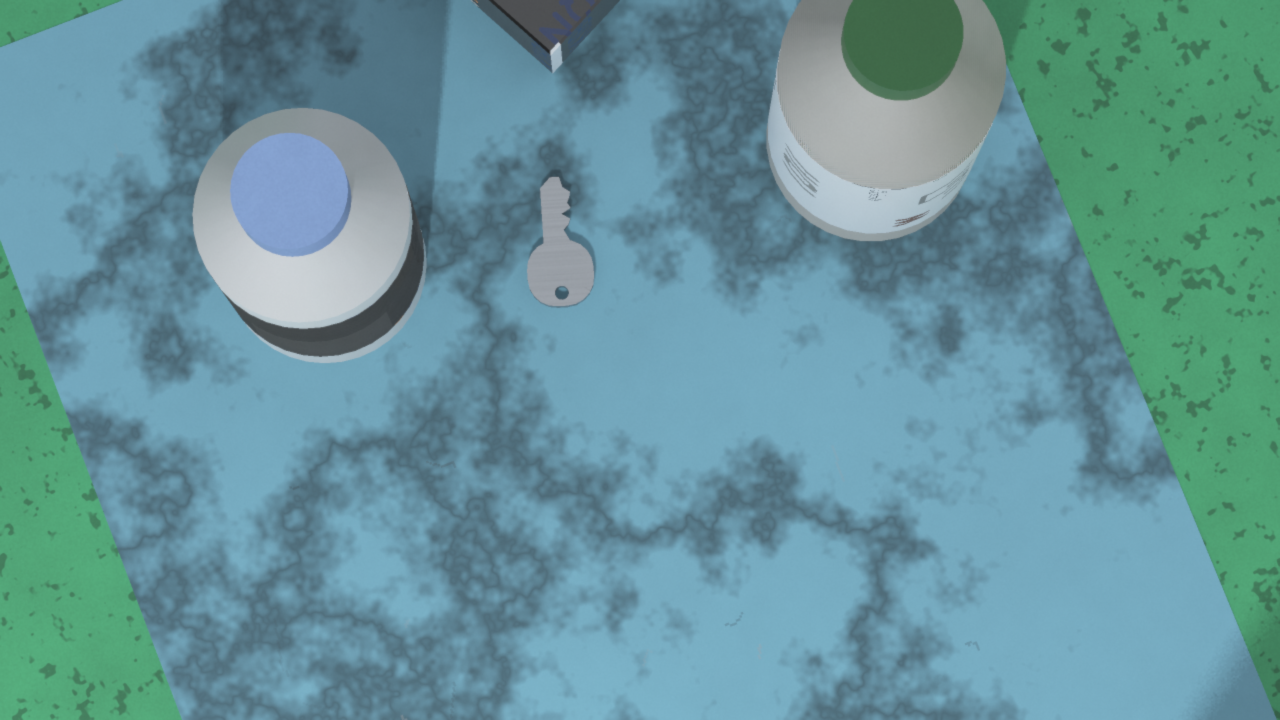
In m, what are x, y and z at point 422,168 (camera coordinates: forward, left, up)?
(1.161, 0.062, 0.055)

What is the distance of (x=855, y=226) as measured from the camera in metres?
1.135

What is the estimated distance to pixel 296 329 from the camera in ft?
3.554

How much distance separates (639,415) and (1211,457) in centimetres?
16.2

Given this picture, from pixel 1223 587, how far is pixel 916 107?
195 millimetres

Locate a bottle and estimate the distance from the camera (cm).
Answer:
[311,234], 103.4 cm

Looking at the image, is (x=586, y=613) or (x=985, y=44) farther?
(x=586, y=613)

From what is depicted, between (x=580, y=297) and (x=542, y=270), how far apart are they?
1.3 centimetres

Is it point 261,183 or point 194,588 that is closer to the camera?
point 261,183

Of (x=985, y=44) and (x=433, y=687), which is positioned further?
(x=433, y=687)

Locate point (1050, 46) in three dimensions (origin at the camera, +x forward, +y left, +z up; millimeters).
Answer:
(1166, -118, 90)

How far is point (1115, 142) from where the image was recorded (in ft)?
3.813

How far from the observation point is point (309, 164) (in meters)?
1.036

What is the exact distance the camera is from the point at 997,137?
3.813 feet

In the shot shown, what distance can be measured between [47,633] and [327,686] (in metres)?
0.080

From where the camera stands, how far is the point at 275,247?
103.3 centimetres

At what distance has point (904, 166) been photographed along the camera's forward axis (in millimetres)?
1052

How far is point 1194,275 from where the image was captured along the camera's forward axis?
1.158 meters
